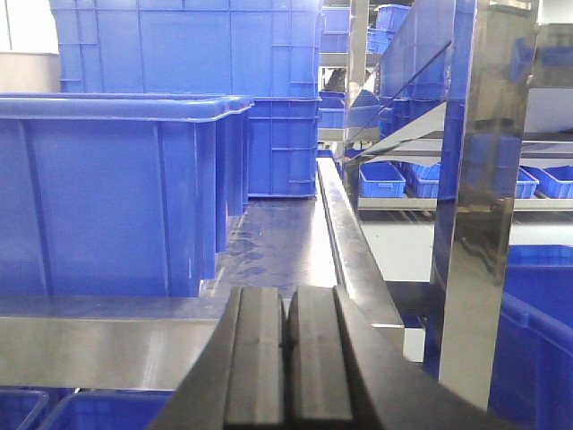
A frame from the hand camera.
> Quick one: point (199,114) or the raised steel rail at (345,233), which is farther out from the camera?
Probably the raised steel rail at (345,233).
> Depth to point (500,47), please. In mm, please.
It's 269 mm away.
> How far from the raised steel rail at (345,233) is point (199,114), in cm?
The distance is about 23.9 cm.
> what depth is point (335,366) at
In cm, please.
8.3 cm from the camera.
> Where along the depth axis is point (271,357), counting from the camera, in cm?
The camera is 8.3 cm from point (271,357).
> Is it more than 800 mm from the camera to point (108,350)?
no
